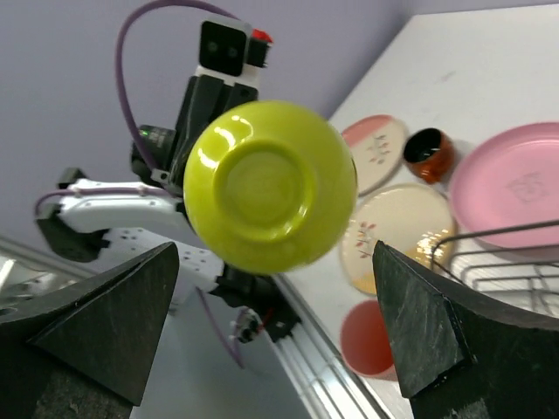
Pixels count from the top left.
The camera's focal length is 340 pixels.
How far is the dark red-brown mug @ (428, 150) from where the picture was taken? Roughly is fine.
59 centimeters.
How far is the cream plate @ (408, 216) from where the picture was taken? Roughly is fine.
58 centimeters.
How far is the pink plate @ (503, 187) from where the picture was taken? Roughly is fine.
50 centimeters.
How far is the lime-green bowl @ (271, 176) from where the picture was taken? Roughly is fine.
17 centimeters.
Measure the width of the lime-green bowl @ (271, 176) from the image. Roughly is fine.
9 centimeters.
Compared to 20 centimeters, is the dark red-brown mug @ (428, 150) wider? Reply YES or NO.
NO.
